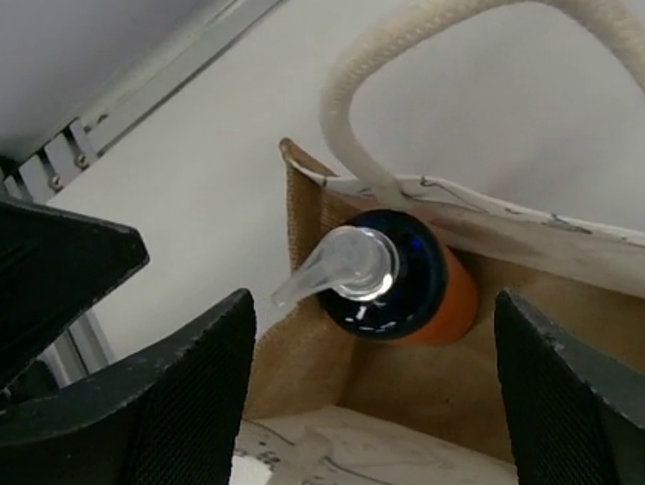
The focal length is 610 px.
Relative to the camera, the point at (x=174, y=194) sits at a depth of 18 inches.
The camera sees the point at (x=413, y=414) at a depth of 14 inches.
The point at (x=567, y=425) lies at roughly 3 inches from the camera.
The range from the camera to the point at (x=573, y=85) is 14 inches.
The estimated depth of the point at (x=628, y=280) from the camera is 11 inches.
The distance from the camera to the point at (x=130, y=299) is 18 inches.
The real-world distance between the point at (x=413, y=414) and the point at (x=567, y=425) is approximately 11 inches.
